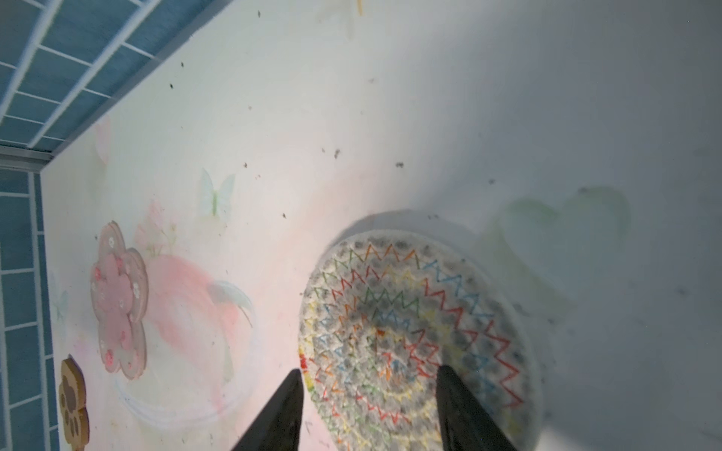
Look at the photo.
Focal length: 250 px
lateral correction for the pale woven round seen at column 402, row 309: right
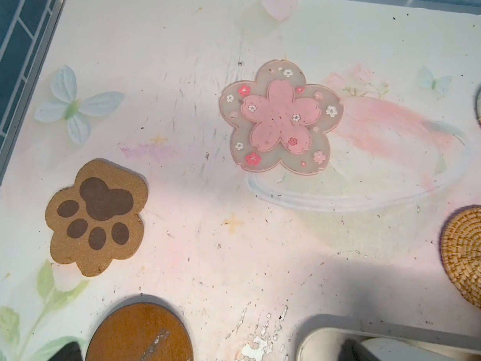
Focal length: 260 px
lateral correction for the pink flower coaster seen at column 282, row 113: right
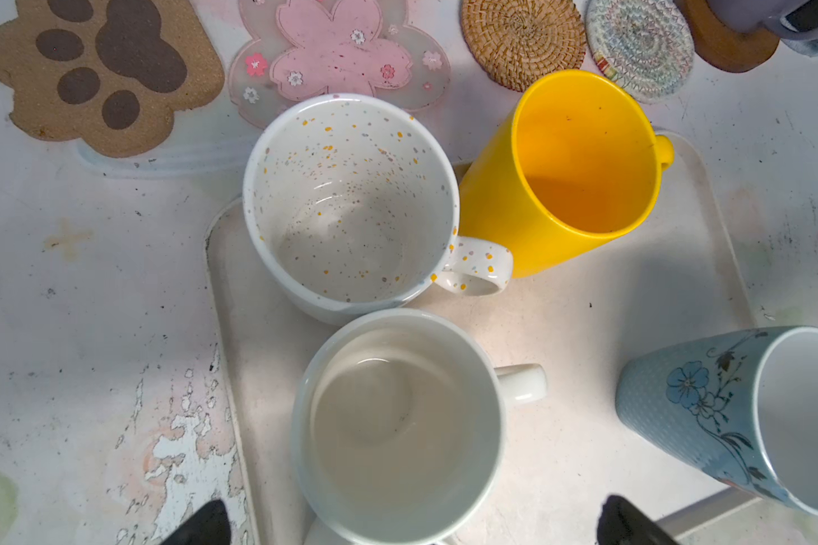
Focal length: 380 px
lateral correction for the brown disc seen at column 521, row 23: right
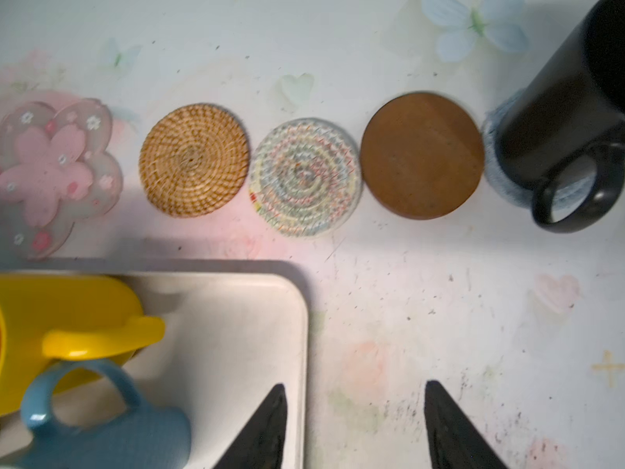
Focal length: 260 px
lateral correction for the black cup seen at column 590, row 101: right
